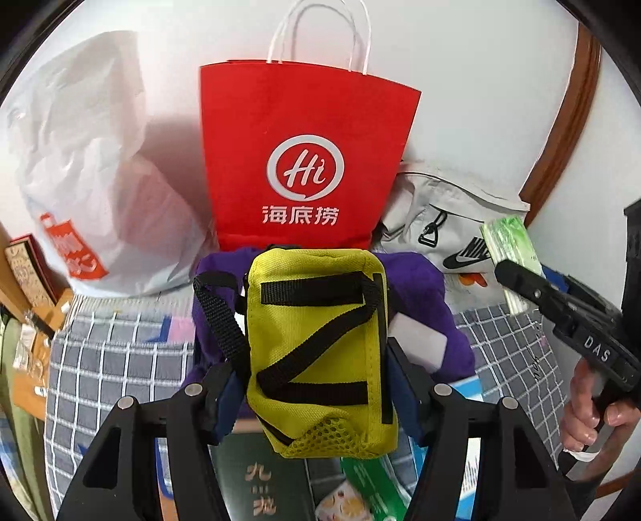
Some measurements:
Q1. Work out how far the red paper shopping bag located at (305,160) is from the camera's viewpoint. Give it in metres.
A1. 0.246 m

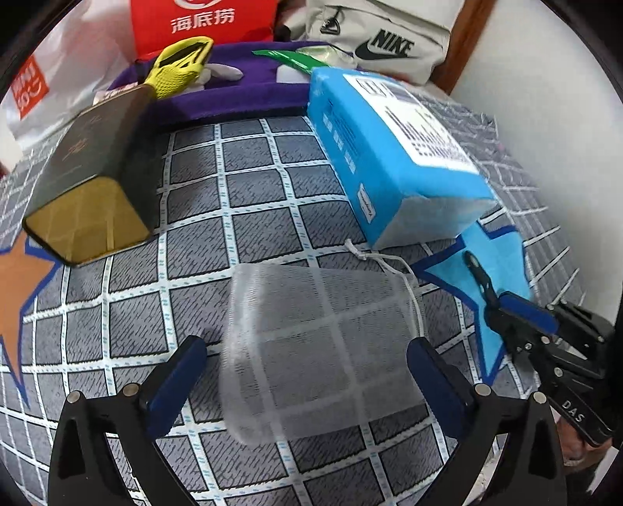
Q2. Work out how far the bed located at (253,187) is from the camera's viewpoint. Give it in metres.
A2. 0.153 m

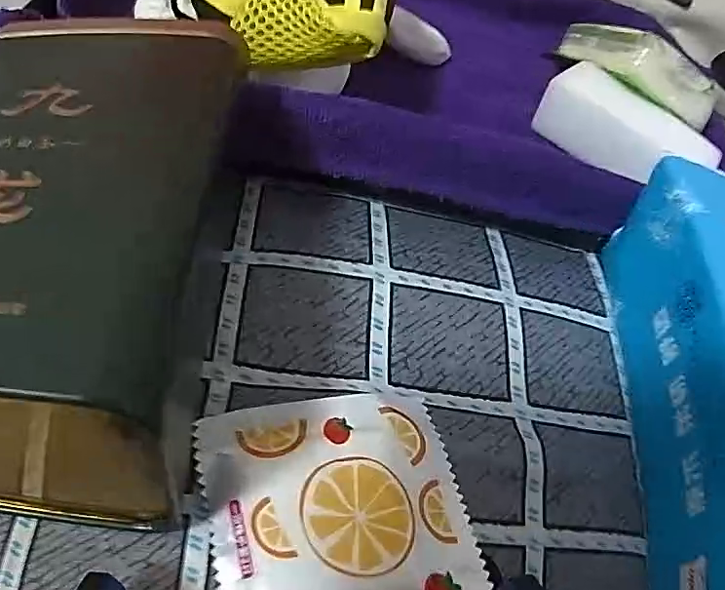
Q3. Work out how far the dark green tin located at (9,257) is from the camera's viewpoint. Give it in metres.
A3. 0.088 m

